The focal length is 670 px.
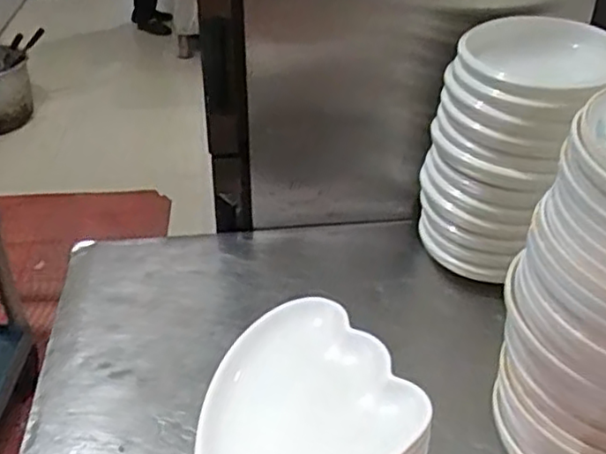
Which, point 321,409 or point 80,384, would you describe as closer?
point 321,409

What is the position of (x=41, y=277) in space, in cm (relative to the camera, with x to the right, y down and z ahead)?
(-86.8, 16.7, 219.4)

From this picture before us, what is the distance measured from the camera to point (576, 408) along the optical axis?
1.712 feet

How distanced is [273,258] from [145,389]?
0.269 m

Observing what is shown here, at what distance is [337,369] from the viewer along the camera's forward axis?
0.561 meters

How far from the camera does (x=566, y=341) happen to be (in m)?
0.489

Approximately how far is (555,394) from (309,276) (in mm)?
372

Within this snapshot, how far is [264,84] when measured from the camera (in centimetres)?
116.2

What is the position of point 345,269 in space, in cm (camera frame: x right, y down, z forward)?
(5.4, 5.4, 85.3)

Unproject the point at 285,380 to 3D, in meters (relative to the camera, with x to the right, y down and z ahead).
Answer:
(-0.015, 0.129, 0.562)

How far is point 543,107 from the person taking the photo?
673 mm

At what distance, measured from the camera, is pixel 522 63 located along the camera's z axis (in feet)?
2.560

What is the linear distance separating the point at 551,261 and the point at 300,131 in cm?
68.4

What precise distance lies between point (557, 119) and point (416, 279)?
0.853 feet

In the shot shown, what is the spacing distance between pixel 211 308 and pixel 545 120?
16.59 inches

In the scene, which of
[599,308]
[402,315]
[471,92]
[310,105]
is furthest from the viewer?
[310,105]

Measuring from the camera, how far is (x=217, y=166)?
0.880 m

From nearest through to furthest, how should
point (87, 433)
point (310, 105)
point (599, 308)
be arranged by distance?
point (599, 308) < point (87, 433) < point (310, 105)

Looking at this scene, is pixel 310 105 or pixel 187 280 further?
pixel 310 105

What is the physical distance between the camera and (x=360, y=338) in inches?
22.92

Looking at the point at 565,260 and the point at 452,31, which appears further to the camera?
the point at 452,31

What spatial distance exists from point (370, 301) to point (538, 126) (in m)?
0.281

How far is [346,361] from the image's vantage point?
22.10 inches
